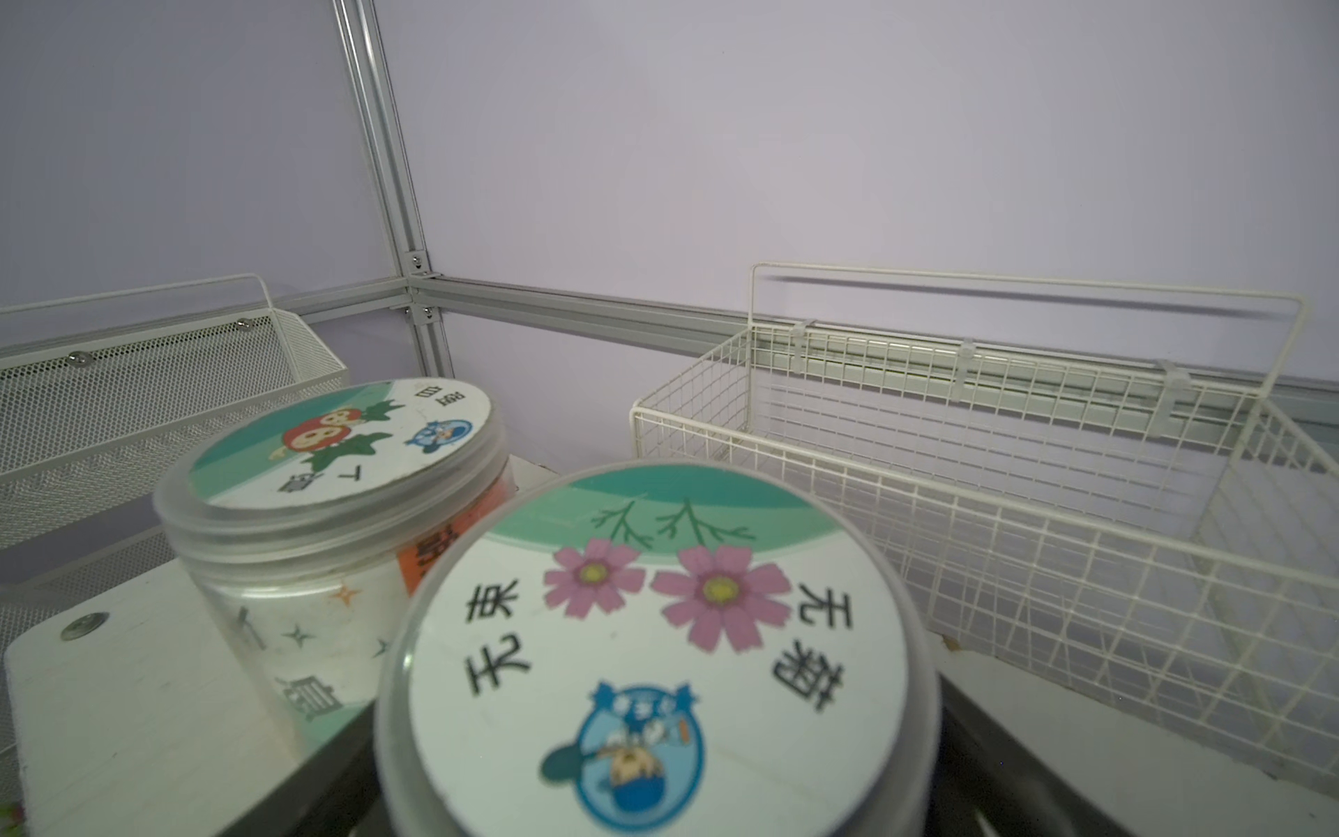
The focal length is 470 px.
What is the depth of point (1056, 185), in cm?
24.8
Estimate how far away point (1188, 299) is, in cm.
23.5
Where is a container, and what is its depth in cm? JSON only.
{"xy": [662, 664], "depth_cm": 6.8}
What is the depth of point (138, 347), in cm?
42.2
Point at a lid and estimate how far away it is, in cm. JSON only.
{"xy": [369, 460], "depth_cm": 12.1}
